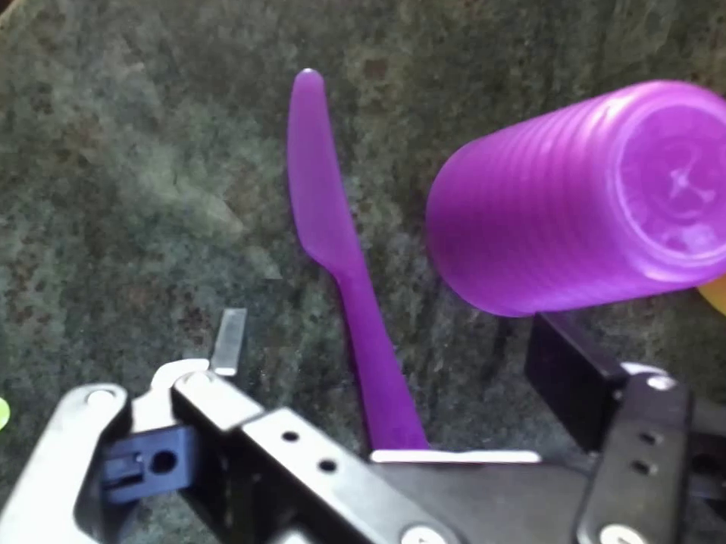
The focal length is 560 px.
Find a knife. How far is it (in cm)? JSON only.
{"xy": [342, 261], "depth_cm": 21.7}
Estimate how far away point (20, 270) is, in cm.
20.1
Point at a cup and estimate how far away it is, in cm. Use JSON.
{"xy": [582, 200], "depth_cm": 14.9}
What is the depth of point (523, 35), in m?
0.23
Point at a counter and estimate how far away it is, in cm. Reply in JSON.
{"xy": [112, 190], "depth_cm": 20.7}
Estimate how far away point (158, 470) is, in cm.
11.5
